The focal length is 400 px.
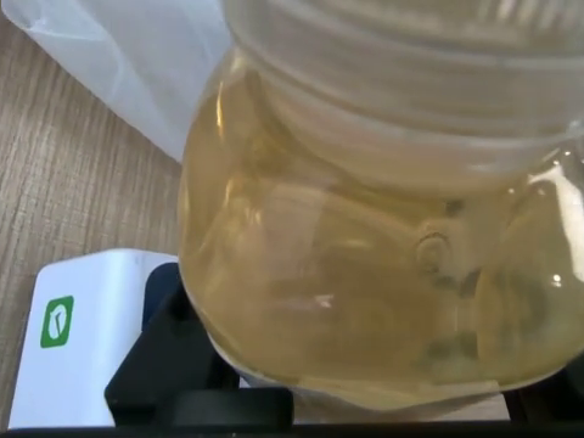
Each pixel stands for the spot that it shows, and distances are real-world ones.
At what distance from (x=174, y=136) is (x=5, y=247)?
0.324ft

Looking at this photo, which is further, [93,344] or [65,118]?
[65,118]

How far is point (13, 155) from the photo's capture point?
0.170m

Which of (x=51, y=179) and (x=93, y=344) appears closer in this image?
(x=93, y=344)

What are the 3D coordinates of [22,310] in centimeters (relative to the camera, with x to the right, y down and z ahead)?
(-10.4, 3.6, 16.0)

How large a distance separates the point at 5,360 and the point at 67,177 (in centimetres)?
7.9

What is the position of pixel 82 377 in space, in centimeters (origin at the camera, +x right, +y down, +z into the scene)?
(-6.8, 5.2, 13.3)

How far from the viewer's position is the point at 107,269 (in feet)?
0.466

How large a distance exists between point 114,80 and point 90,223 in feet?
0.231

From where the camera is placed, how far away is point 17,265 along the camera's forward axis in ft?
0.530

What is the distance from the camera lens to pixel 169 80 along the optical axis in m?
0.204

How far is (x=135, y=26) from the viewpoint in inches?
7.32

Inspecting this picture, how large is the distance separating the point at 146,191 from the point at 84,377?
0.360 feet

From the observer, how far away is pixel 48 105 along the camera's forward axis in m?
0.186

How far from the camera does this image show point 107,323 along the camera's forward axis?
13.6 centimetres

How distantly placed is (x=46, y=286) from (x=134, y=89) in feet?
0.337

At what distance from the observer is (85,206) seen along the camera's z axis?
7.41 inches

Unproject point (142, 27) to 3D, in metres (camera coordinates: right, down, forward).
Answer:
(-0.069, -0.090, 0.188)

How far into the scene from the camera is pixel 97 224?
7.50 inches
